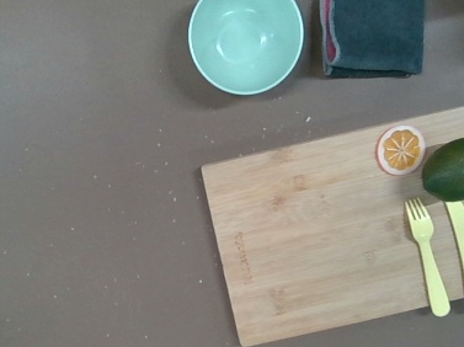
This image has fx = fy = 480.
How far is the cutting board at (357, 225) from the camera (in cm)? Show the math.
Actual span ≈ 23.6 cm
Edge pixels: (338, 136), (377, 316)
Span in pixels = sqrt((377 - 338)^2 + (316 - 136)^2) = 184 px
Depth = focal length * actual span / span in pixels = 480 * 23.6 / 184 = 61.6 cm
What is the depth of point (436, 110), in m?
0.57
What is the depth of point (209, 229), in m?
0.59
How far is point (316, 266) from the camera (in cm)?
58.9
